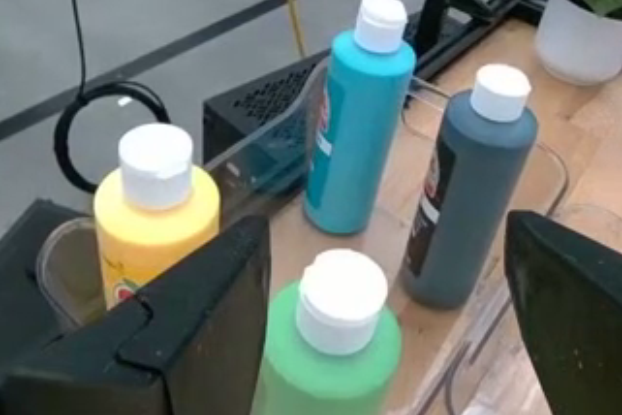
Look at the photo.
Working right-to-left across the frame, which of the green bottle at 334,332 and the yellow bottle at 157,196 gets handled last, the yellow bottle at 157,196 or the green bottle at 334,332? the yellow bottle
If the arm must grab whichever item is horizontally nearer the right edge of the image, which does it take, the yellow bottle at 157,196 or the white cap at 343,284? the white cap
